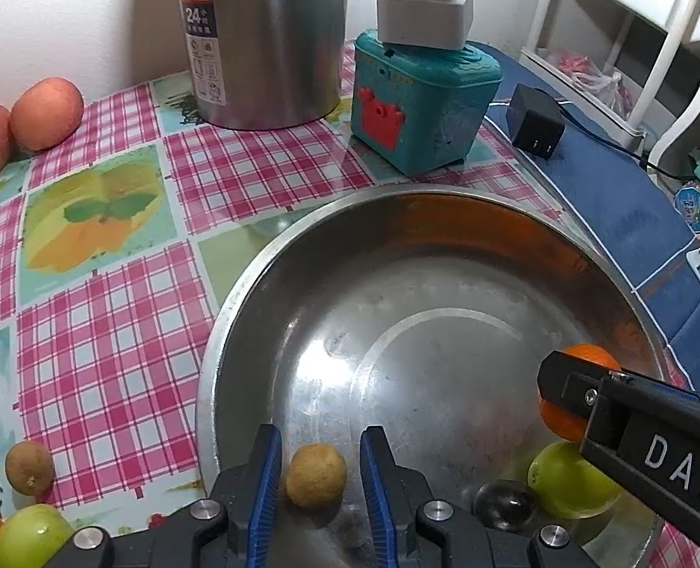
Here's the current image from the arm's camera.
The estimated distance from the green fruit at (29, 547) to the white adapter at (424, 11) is 312 mm.
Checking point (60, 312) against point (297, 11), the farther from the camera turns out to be point (297, 11).
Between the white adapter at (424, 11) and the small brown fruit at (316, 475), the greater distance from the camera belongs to the white adapter.
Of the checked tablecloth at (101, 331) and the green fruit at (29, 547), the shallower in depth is the green fruit.
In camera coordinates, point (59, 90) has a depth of 241 mm.
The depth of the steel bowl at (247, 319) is 157 mm.
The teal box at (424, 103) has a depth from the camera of 210 mm.
